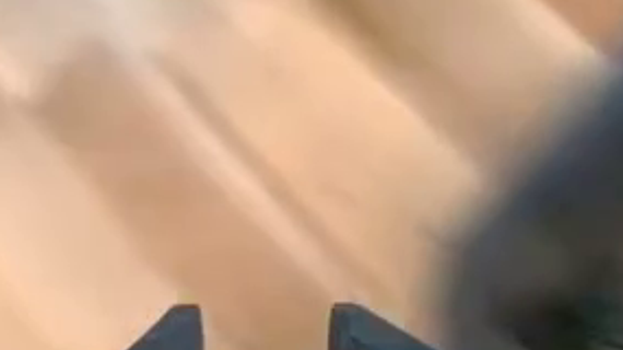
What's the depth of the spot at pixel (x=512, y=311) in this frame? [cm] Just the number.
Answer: 20.3
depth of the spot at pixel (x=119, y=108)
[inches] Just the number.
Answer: 9.0
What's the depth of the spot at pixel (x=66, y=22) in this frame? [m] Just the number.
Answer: 0.235
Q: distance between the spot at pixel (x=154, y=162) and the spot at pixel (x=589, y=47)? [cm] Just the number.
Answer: 13.0
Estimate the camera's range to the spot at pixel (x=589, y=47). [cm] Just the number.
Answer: 20.5
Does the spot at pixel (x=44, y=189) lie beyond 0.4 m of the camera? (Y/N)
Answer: N
